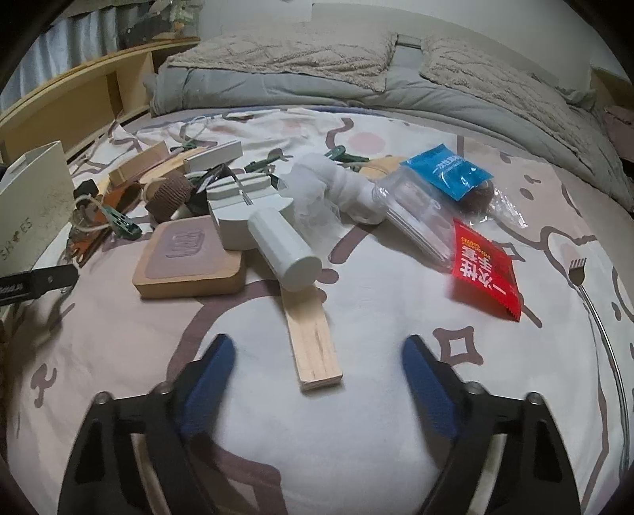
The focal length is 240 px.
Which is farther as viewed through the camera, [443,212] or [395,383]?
[443,212]

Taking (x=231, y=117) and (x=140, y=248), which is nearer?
(x=140, y=248)

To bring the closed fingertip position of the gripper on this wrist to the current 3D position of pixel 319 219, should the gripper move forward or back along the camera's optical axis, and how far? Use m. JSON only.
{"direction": "forward", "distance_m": 0.020}

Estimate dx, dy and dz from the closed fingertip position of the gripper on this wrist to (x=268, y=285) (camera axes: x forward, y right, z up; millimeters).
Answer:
(4, -29, 29)

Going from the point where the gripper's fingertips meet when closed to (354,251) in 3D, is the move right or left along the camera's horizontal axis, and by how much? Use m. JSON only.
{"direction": "right", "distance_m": 0.021}

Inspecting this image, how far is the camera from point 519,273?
0.139 meters

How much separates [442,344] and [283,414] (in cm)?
8.2

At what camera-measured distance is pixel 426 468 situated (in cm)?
6.8

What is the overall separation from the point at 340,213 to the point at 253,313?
0.287 feet

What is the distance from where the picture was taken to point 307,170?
15.3 cm

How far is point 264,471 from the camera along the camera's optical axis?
70mm

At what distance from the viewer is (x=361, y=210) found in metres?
0.157

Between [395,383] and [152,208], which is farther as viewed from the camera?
[152,208]

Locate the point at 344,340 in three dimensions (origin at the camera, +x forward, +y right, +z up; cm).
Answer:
(11.1, 1.2, -3.2)

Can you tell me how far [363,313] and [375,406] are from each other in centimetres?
4.8

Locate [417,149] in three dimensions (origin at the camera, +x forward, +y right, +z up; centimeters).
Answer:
(25.4, 12.0, 15.0)

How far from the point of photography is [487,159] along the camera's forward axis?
0.264 m

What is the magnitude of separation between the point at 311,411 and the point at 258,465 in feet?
0.107

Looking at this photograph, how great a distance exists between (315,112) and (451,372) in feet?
1.159

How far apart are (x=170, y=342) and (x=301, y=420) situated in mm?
75

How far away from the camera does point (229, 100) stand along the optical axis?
1.721 feet

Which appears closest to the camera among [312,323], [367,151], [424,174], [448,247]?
[312,323]

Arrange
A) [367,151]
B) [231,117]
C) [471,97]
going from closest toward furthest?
[367,151]
[231,117]
[471,97]

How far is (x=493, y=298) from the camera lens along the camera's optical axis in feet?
0.409

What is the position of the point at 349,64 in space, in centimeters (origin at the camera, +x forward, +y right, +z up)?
(46.8, 7.9, 54.6)

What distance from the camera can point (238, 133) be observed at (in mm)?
287

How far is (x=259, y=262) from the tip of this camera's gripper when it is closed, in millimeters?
58
